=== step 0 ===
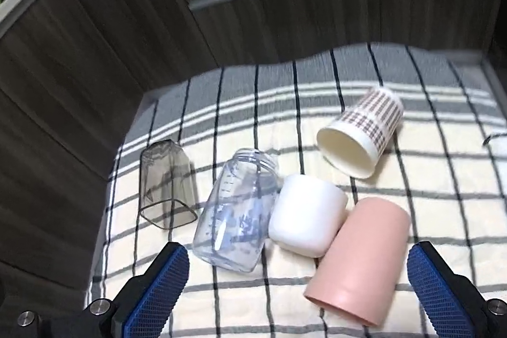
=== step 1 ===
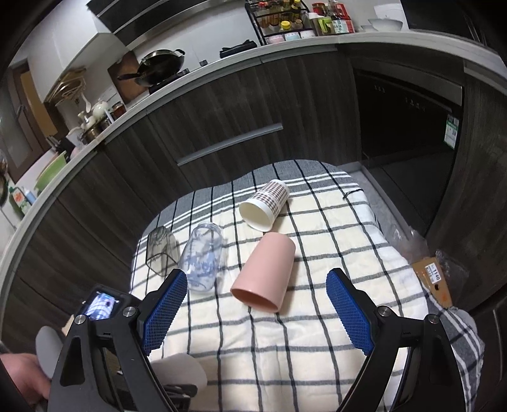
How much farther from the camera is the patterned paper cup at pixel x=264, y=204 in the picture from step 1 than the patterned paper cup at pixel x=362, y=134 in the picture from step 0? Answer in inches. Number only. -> 2.2
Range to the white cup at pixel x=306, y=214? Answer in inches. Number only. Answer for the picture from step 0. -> 10.5
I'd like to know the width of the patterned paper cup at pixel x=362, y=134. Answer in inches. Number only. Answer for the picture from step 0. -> 2.4
